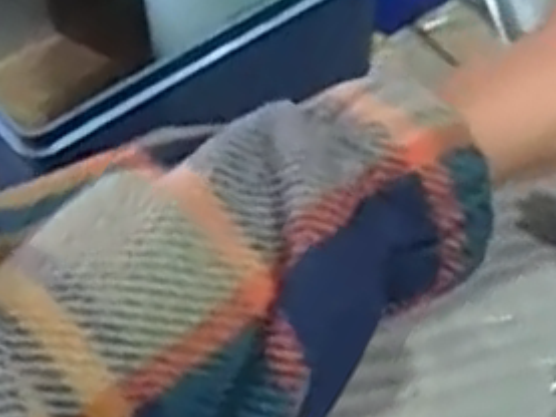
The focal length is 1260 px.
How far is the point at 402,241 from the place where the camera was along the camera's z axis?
33.3 cm

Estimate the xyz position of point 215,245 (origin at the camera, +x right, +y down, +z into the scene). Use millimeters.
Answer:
(-15, 9, 310)

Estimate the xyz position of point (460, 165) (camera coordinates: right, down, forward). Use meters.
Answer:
(0.050, -0.012, 0.344)

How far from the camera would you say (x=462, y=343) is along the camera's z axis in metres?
0.40

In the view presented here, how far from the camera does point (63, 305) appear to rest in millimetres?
293

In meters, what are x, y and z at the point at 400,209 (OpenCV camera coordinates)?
(0.032, 0.000, 0.329)

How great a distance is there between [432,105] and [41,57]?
0.20 meters

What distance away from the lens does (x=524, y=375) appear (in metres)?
0.40

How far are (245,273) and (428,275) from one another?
6.1 cm

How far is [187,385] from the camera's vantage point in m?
0.30

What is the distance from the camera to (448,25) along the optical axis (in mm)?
505

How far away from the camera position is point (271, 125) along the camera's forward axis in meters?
0.33

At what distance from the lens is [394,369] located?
395mm

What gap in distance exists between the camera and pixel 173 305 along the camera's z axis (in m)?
0.30
